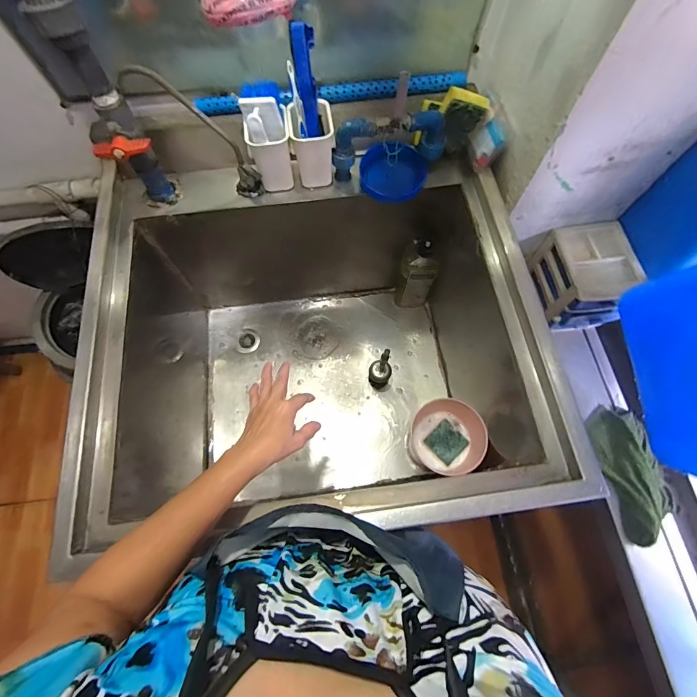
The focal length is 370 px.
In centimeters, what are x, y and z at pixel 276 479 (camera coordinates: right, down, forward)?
(-17.3, 31.6, 89.8)

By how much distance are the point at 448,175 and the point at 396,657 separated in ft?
2.537

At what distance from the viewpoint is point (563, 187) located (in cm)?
64.6

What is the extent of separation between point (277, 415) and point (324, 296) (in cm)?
65.7

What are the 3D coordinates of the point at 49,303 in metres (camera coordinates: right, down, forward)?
(-0.778, -0.118, 0.962)

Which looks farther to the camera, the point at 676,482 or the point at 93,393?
the point at 676,482

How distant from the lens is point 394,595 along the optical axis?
0.864 feet

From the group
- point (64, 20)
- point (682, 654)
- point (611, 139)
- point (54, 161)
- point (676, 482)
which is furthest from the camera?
point (54, 161)

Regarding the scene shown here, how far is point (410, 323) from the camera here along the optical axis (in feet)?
3.494

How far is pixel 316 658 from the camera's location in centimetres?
21.6

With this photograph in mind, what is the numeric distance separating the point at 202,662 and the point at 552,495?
461 mm

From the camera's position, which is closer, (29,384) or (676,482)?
(676,482)

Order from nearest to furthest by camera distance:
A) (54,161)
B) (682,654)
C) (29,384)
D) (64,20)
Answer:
(64,20), (682,654), (54,161), (29,384)

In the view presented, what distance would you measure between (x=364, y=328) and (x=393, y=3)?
0.682 metres

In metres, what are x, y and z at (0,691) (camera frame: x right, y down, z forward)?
(-0.195, 0.192, 0.210)

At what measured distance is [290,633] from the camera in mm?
226

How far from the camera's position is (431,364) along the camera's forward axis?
1.009m

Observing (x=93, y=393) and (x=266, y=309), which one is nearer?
(x=93, y=393)

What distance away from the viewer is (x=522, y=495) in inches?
19.62

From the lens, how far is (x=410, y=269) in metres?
0.902

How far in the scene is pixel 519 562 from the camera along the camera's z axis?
1335 millimetres

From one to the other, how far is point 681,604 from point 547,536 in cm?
73.8

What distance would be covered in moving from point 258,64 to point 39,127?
2.517ft
